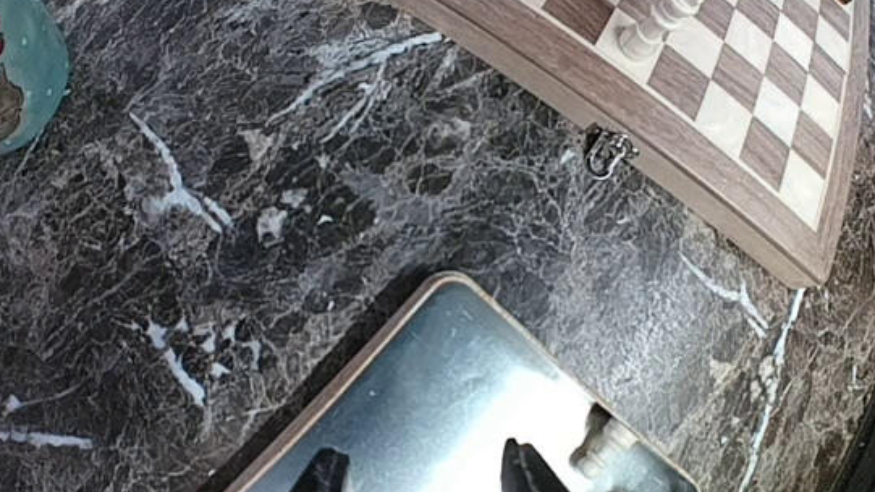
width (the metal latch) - 0.02 metres
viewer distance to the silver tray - 0.21 metres
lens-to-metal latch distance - 0.25 metres
